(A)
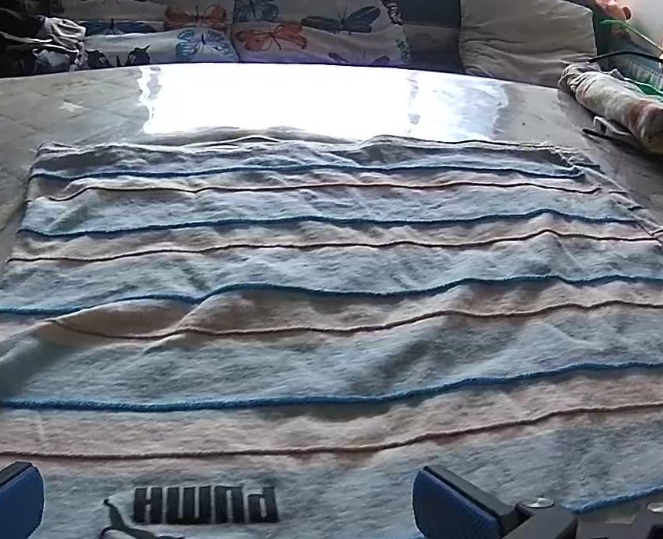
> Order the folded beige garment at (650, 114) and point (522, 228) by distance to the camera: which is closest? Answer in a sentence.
Of the folded beige garment at (650, 114) and point (522, 228), the shallower in depth is point (522, 228).
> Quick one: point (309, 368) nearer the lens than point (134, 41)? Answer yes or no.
Yes
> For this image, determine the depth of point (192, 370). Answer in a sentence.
In this image, the depth of point (192, 370) is roughly 21.3 centimetres.
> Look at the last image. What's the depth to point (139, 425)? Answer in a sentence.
The range from the camera to point (139, 425) is 18.4 centimetres.
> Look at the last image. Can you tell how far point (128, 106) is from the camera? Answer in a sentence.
Point (128, 106) appears at a camera distance of 44.2 centimetres.
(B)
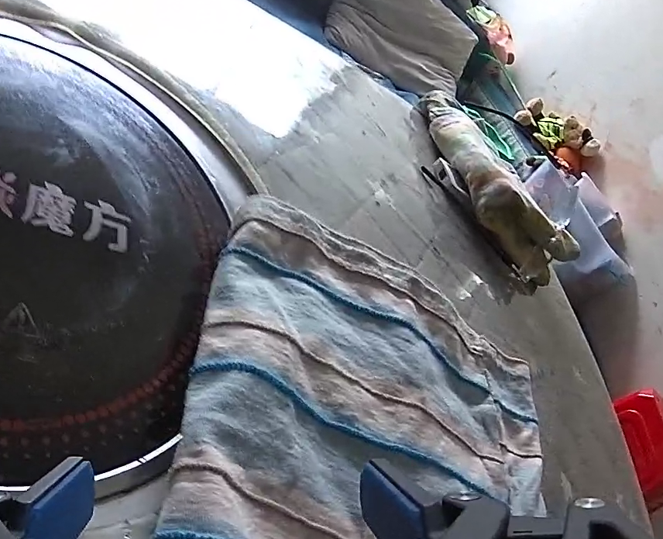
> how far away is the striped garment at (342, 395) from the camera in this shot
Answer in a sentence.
In this image, the depth of the striped garment at (342, 395) is roughly 20.9 centimetres.
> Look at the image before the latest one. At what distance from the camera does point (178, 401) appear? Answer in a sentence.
The camera depth at point (178, 401) is 19.9 centimetres.
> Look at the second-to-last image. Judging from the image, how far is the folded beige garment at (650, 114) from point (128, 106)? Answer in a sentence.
A straight line from the folded beige garment at (650, 114) to point (128, 106) would be 49.1 centimetres long.
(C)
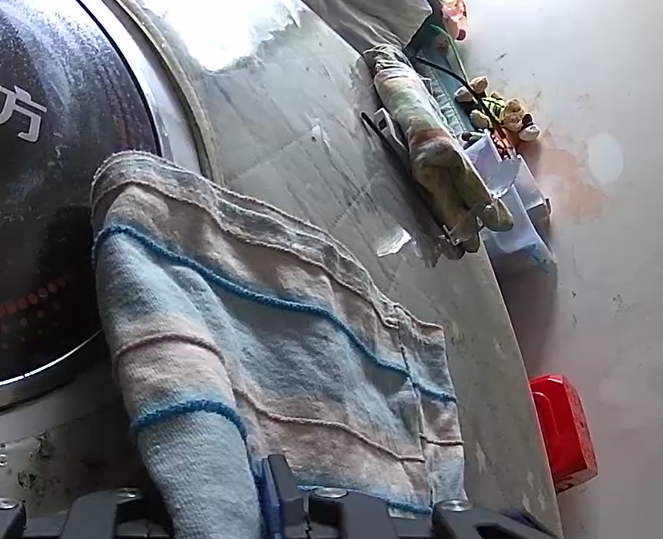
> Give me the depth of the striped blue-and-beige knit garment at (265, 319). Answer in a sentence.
The depth of the striped blue-and-beige knit garment at (265, 319) is 17.5 centimetres.
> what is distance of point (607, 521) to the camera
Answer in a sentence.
The camera sees point (607, 521) at a depth of 150.9 centimetres.
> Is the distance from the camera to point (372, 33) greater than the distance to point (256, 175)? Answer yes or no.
Yes
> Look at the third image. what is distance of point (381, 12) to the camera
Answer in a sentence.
Looking through the camera, point (381, 12) is about 200.0 centimetres away.
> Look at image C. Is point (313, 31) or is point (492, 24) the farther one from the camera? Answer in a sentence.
When point (313, 31) and point (492, 24) are compared by camera distance, the farther is point (492, 24).
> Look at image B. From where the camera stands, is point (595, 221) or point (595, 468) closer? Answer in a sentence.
Point (595, 221) and point (595, 468) differ in depth, and the closer of them is point (595, 468).
